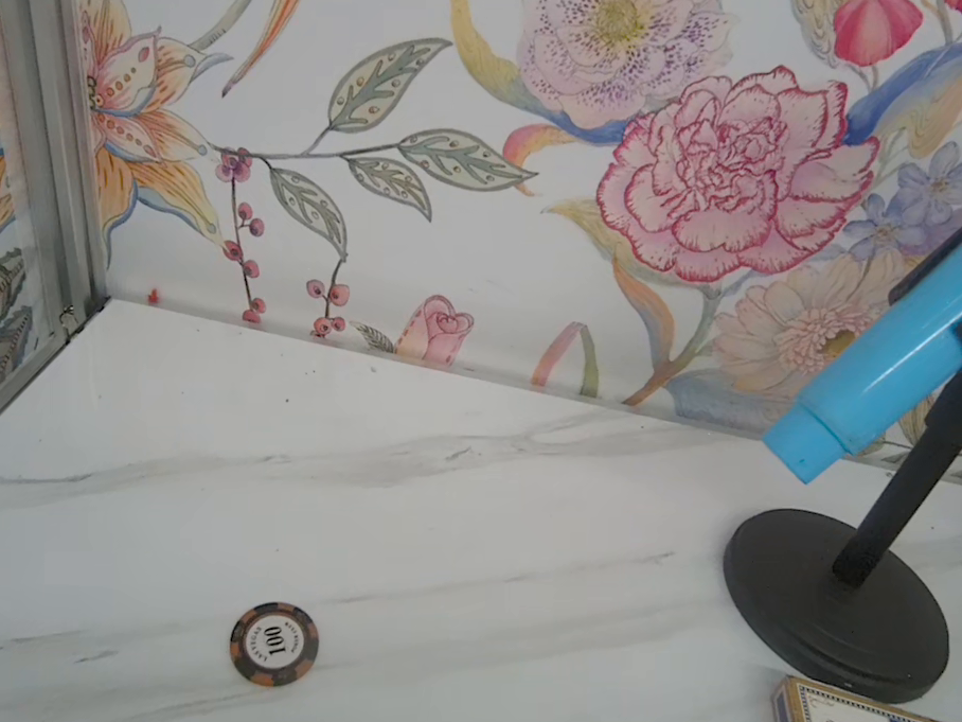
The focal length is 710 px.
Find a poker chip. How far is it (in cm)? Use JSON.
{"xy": [272, 648], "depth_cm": 32.5}
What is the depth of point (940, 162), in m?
0.429
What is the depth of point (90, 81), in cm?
49.3
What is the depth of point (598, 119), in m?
0.447
